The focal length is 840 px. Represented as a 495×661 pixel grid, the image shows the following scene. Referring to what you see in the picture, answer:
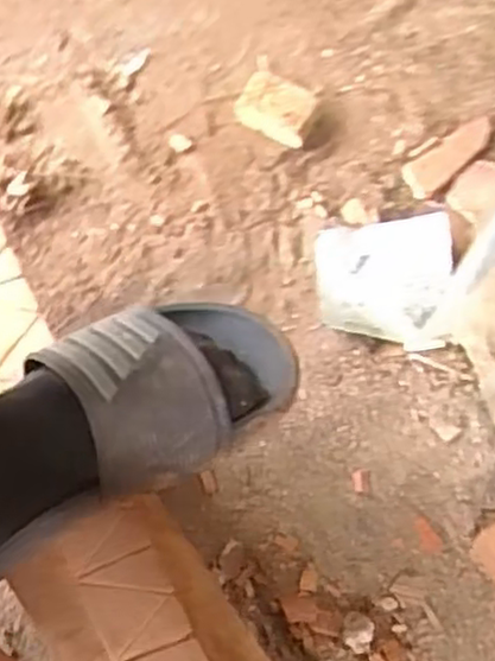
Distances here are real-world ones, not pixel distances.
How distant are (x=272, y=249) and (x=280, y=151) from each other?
109 mm

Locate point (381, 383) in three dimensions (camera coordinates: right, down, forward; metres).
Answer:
(0.108, 0.046, 0.687)

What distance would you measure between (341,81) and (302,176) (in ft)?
0.39

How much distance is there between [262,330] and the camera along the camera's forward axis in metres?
0.52

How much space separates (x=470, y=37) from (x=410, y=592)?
556 millimetres

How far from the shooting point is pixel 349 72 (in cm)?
86.6

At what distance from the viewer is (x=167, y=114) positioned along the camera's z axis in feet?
2.72

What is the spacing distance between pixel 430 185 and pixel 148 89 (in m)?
0.28

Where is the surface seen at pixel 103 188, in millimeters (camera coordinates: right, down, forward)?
(-127, -120, 772)

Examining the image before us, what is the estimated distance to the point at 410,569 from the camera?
59.8cm

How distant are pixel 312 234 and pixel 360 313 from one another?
3.34 inches

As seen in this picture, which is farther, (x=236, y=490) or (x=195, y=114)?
(x=195, y=114)

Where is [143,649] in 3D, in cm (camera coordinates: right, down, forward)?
(-6.1, 18.5, 46.3)

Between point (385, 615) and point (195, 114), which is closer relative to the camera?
point (385, 615)

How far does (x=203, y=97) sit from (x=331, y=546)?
460mm

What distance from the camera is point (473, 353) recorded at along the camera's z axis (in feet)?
2.20

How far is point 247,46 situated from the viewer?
0.88 m

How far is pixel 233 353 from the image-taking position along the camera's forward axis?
1.673ft

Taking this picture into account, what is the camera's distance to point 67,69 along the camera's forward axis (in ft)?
2.78

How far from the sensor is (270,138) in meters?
0.82
